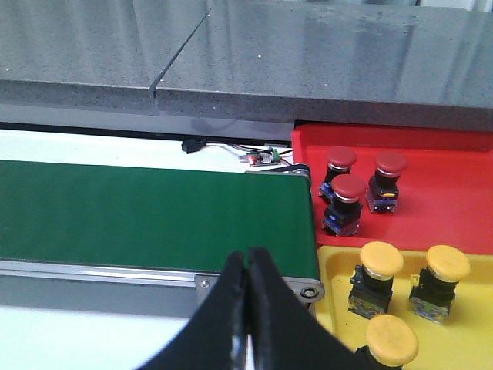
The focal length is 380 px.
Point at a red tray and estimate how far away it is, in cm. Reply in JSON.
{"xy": [445, 183], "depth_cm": 53.8}
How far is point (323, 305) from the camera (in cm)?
35.7
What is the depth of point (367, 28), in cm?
84.2
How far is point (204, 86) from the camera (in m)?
0.585
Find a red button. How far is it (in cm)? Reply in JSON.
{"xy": [343, 157], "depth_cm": 46.2}
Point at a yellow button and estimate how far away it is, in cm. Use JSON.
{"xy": [393, 341], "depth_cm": 28.0}
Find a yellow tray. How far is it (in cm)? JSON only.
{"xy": [457, 344], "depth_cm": 35.4}
